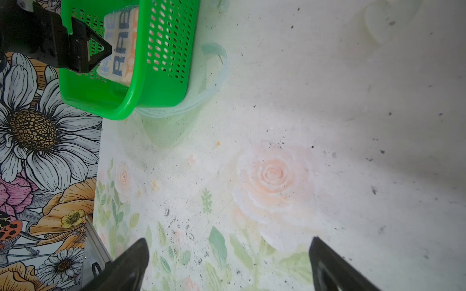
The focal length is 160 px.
To grab the green basket at pixel <157, 88>, do I steer left or right?
Left
